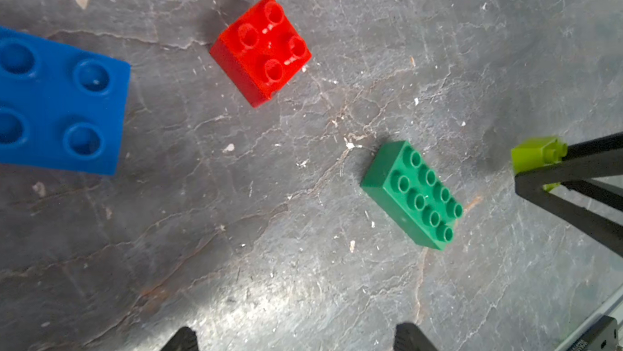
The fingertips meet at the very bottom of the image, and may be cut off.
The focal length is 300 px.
1. The blue square brick near (51, 96): left or right of the hand?
left
2. How far should the end effector advance along its axis to be level with the blue square brick near (51, 96) (cm)?
~1.7 centimetres
3. Vertical offset of the blue square brick near (51, 96) w.r.t. gripper axis, gripper frame. I need it in cm.
6.9 centimetres up
